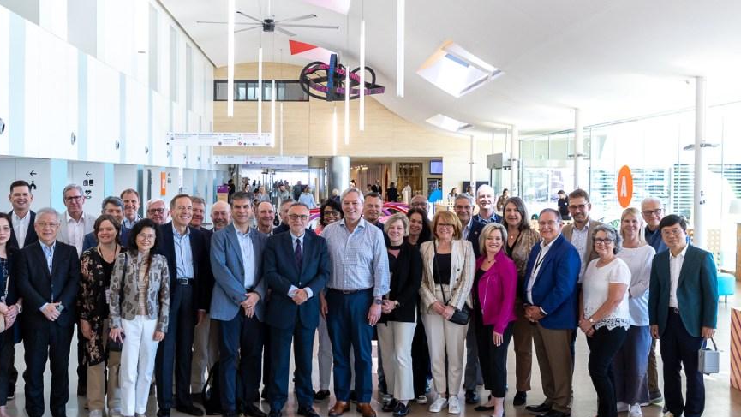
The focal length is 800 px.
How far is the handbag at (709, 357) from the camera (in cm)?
567.6
